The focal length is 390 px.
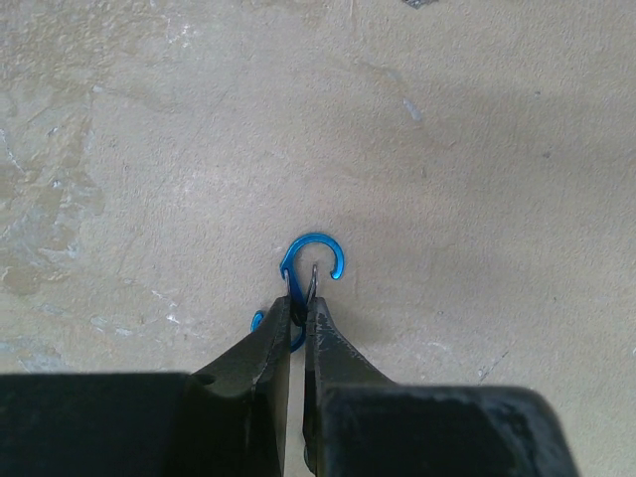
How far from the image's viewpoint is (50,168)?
0.145 meters

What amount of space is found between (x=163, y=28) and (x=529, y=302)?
173mm

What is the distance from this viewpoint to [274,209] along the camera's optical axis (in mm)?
147

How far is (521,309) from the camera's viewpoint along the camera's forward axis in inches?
6.07

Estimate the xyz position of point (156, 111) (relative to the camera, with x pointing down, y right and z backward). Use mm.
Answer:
(-48, -61, -141)

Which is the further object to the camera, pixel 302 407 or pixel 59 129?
pixel 59 129

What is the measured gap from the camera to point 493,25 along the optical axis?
0.445 feet

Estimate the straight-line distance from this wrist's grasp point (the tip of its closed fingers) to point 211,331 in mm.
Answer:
40

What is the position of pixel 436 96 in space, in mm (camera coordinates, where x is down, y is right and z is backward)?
(-53, 41, -140)

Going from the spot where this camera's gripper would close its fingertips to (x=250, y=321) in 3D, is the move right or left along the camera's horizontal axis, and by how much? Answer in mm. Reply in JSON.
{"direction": "left", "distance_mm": 21}

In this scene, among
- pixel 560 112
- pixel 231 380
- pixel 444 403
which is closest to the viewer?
pixel 444 403

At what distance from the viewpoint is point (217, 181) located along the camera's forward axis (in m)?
0.146

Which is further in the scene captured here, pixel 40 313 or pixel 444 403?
pixel 40 313

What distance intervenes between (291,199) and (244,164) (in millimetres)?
22

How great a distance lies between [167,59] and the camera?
0.138m

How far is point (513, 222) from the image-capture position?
14.8 centimetres

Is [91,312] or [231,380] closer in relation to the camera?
[231,380]

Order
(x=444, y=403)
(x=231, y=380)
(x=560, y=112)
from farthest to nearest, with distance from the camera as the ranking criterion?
(x=560, y=112) → (x=231, y=380) → (x=444, y=403)

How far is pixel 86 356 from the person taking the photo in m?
0.158

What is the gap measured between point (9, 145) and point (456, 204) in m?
0.170

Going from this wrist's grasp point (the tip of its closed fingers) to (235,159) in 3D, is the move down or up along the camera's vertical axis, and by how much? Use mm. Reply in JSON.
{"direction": "up", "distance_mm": 56}

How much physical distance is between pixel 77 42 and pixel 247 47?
6.2 cm

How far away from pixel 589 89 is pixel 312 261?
120mm

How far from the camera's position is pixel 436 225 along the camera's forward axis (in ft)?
0.487

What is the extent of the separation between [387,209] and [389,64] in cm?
5.2

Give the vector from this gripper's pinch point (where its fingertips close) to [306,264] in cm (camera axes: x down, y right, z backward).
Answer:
(-1.6, 0.2, -0.3)

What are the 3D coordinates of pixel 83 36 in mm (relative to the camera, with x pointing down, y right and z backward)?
(-74, -86, -137)
